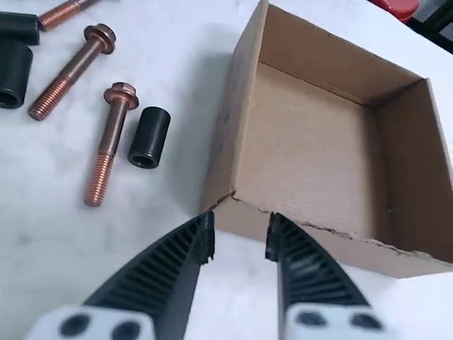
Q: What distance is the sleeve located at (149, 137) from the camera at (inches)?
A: I'd estimate 6.9 in.
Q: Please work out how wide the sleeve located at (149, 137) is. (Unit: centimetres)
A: 1.6 cm, roughly.
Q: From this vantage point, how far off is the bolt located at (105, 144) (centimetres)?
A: About 16.9 cm.
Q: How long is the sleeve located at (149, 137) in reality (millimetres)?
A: About 36 mm.
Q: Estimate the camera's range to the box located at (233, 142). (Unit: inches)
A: The depth is 6.3 in.
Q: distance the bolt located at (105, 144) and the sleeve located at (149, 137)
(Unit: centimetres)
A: They're about 2.3 cm apart.
